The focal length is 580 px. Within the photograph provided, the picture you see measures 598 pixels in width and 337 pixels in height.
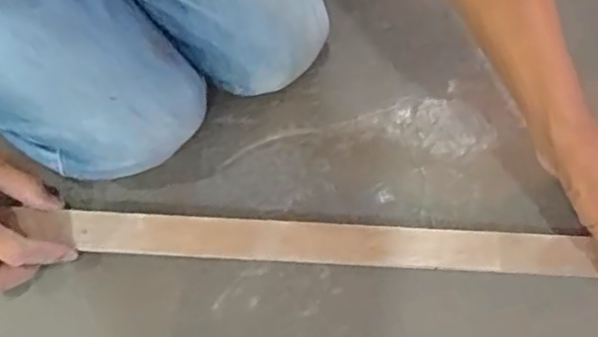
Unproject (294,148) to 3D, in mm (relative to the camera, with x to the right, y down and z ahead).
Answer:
(-2, -16, 499)

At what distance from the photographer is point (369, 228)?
0.455 meters

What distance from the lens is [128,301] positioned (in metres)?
0.466

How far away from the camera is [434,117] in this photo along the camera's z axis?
0.496 m

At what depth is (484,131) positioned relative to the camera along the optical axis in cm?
48.8

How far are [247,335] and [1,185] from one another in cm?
21.2

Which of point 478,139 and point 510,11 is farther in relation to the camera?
point 478,139

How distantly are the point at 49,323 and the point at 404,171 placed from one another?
0.305 meters

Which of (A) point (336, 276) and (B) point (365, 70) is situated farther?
(B) point (365, 70)

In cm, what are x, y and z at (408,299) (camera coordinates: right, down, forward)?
(8.8, 10.4, 44.7)

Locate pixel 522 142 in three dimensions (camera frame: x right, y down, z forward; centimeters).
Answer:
(19.5, -2.3, 48.3)

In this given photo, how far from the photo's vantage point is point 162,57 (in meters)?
0.440

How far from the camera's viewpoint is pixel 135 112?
42.3 centimetres

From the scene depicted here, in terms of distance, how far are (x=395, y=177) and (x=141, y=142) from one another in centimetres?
20.1

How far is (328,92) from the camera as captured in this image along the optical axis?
0.518 m

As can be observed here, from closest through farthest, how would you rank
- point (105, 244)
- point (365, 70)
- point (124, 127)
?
point (124, 127)
point (105, 244)
point (365, 70)

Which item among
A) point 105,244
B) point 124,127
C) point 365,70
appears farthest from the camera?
point 365,70

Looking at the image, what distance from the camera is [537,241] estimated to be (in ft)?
1.419

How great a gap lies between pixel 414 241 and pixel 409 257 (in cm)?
1.4

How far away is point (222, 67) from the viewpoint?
1.531ft

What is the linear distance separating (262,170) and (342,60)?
127mm

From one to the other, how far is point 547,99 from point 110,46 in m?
0.290

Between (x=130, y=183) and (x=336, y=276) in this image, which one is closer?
(x=336, y=276)
